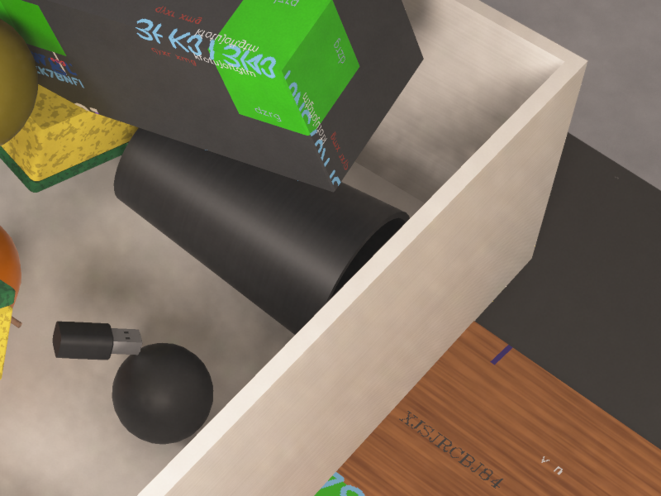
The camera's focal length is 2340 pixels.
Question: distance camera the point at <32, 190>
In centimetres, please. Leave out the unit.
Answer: 96.7

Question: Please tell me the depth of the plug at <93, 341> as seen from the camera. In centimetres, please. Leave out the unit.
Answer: 89.8

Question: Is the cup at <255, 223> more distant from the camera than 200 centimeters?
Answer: Nope

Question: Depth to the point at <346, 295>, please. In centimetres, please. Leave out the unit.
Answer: 83.7

